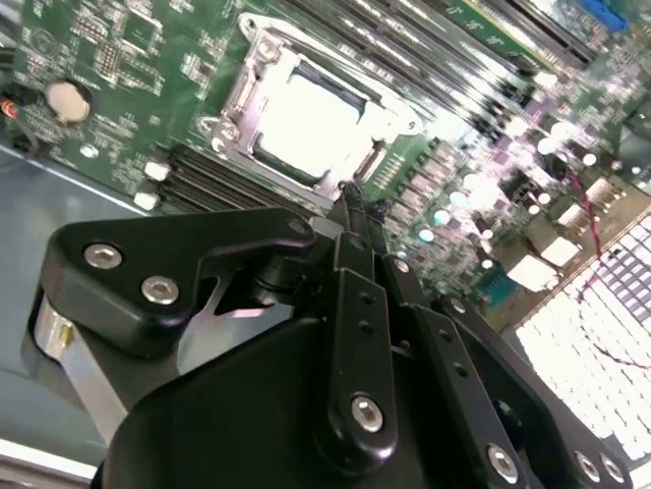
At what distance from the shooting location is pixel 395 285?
11.2 cm

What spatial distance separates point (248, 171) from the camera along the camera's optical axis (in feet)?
0.752

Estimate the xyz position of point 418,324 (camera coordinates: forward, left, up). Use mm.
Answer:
(94, -22, -19)

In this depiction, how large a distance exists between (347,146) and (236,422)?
17.2 centimetres

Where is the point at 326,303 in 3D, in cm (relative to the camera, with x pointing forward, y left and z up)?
(9.4, -0.1, -1.4)

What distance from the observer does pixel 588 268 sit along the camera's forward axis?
21.5 centimetres

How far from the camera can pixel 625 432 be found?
0.165 meters

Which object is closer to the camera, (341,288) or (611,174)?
(341,288)

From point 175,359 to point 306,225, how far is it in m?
0.054

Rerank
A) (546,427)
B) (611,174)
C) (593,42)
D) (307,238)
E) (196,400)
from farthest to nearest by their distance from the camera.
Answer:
(611,174)
(593,42)
(307,238)
(546,427)
(196,400)

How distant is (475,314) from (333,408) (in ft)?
0.241

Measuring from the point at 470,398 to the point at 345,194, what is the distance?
0.097 m

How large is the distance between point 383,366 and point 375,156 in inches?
6.34

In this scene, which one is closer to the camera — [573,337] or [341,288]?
[341,288]

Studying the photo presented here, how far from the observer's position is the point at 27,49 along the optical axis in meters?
0.197

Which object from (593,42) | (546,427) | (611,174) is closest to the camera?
(546,427)

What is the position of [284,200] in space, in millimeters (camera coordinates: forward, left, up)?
(237, 23, 25)

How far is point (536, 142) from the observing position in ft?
0.696

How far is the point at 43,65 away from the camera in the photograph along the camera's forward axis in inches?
7.90

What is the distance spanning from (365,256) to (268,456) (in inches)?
2.64

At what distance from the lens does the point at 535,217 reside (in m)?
0.239

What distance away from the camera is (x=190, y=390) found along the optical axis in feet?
0.201

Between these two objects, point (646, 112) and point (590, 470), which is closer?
point (590, 470)
